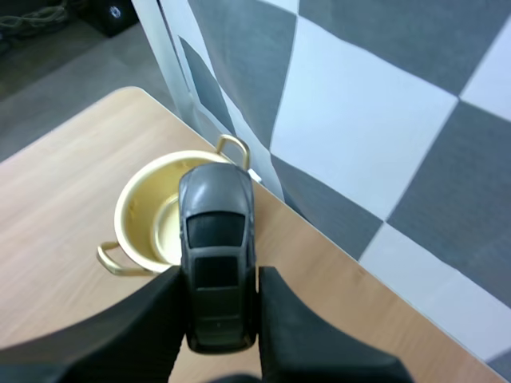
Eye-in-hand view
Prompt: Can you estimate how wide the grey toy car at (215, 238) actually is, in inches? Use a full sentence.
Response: Width-wise, the grey toy car at (215, 238) comes in at 1.0 inches.

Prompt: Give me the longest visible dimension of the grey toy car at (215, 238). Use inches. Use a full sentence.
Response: In the real world, the longest dimension of the grey toy car at (215, 238) is about 2.6 inches.

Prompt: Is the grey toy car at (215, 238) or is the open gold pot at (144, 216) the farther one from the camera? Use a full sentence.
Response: Between the grey toy car at (215, 238) and the open gold pot at (144, 216), the one lying at greater depth is the open gold pot.

